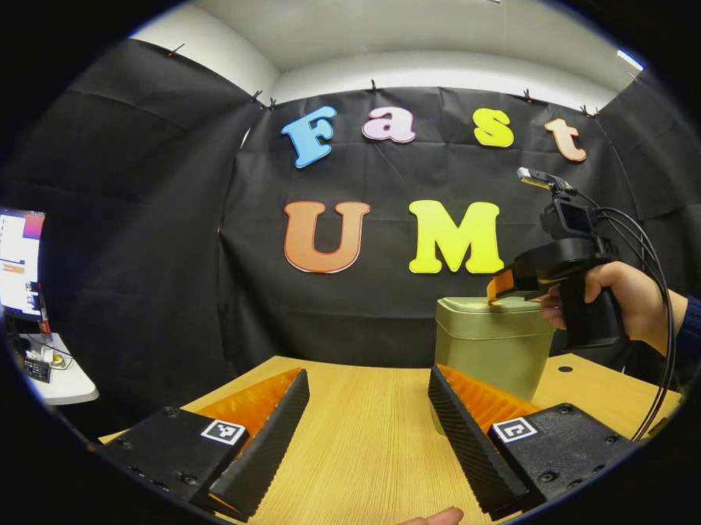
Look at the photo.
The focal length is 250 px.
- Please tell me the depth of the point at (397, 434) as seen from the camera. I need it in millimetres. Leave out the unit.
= 330
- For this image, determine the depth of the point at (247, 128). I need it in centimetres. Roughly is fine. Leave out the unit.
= 87
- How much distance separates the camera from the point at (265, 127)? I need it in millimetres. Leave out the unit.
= 911
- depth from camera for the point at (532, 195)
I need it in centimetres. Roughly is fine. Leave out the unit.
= 70
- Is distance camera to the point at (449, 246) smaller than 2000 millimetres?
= Yes.
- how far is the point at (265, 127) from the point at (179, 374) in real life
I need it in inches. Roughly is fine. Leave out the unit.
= 45
